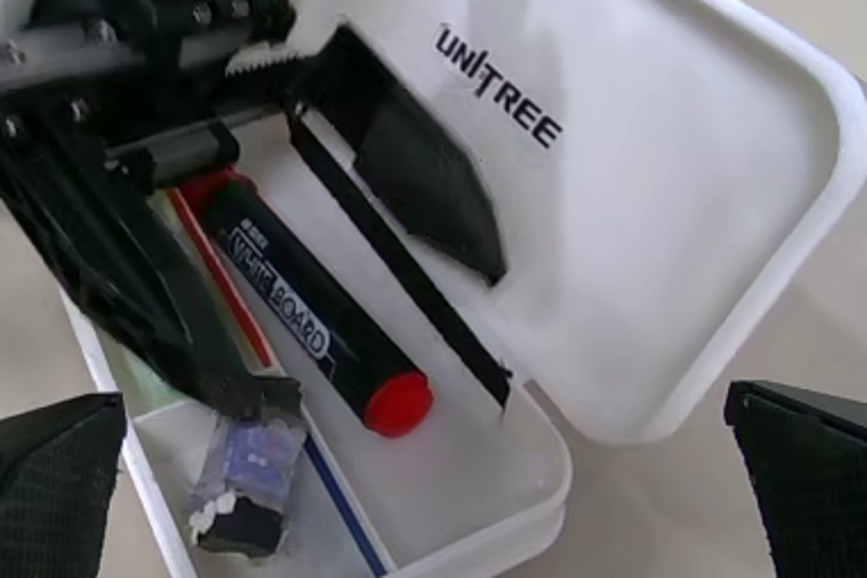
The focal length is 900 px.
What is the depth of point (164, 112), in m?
0.208
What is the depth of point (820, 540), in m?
0.083
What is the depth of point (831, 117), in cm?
13.9
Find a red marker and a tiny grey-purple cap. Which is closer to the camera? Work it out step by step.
Red marker: at (306, 317), depth: about 21.7 cm
Tiny grey-purple cap: at (246, 483), depth: about 18.2 cm
Comparison: 18.2 < 21.7
Closer to the camera: tiny grey-purple cap
